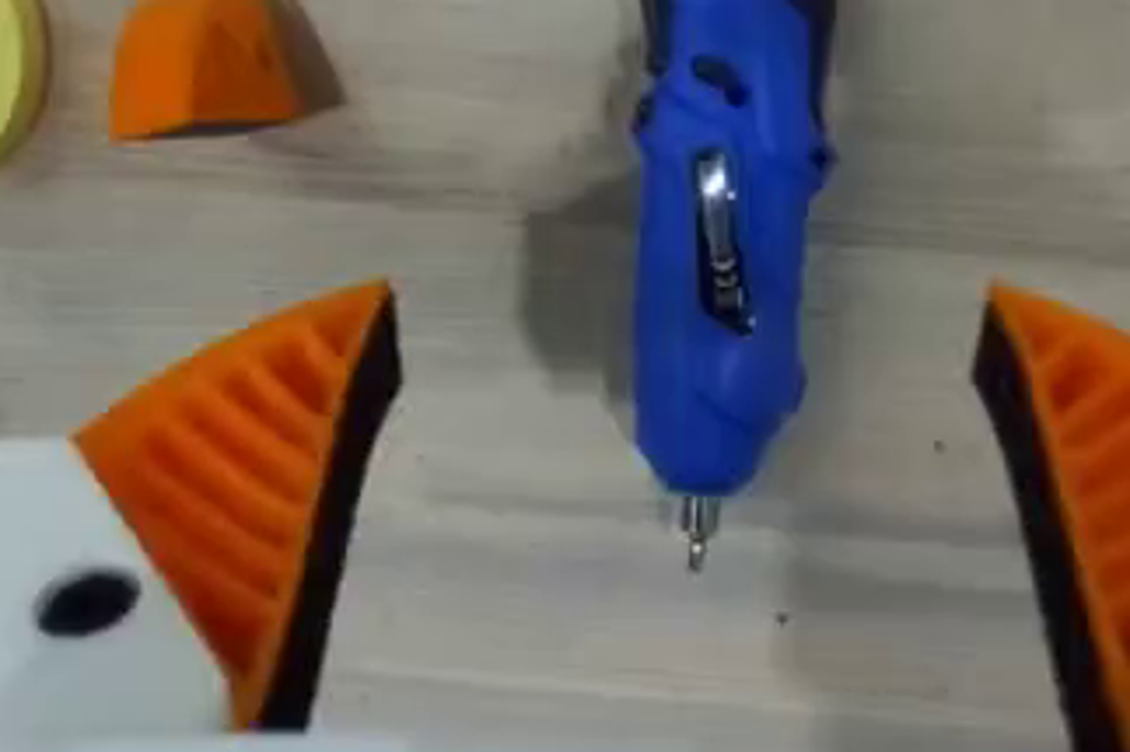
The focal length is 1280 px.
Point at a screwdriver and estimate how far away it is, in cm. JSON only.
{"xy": [729, 124], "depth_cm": 34.1}
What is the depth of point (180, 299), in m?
0.39
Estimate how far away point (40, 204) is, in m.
0.39
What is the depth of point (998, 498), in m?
0.39
